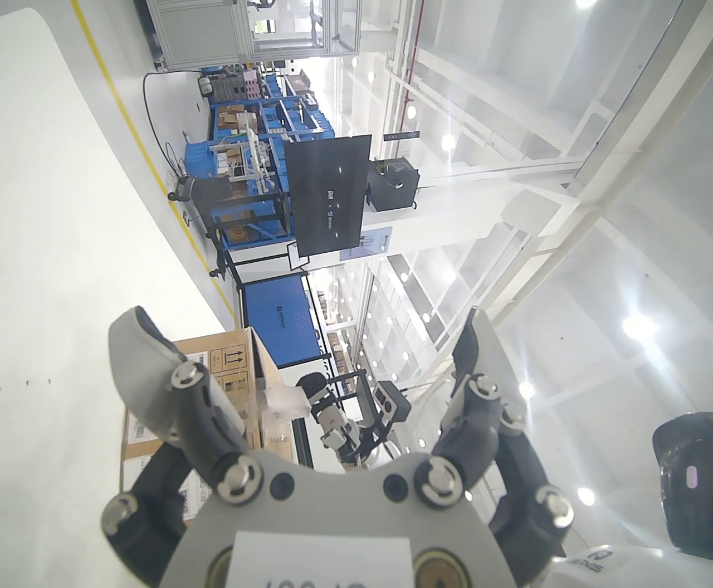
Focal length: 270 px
Relative to the camera, the spot at (163, 50) sits at a depth of 7.5 feet.
Of the spot at (511, 210) and the spot at (393, 329), the one farther from the camera is the spot at (393, 329).
Relative to the camera, the spot at (477, 45) sits at a depth of 12.7 feet.
The estimated distance from the spot at (511, 210) to the spot at (393, 329) is 10.8 feet.
In the depth comparison of the spot at (232, 303) and the spot at (243, 117), the closer one is the spot at (232, 303).
From the look of it, the spot at (521, 192) is 13.7 feet from the camera.
